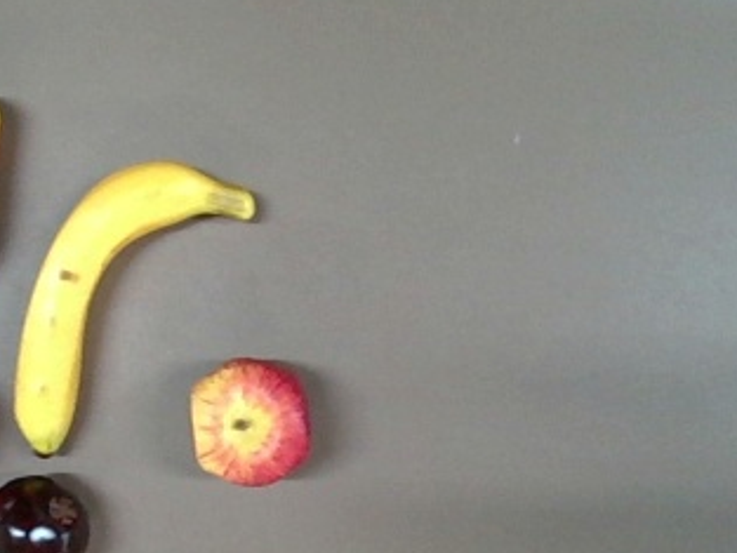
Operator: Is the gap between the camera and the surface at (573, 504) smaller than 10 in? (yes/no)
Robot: No
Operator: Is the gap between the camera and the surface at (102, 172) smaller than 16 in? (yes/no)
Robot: No
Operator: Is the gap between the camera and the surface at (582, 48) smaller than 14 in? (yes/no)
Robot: No
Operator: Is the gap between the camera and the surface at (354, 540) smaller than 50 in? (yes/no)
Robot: Yes
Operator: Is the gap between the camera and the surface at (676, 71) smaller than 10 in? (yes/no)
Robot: No
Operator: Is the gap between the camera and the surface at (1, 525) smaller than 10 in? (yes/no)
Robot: No
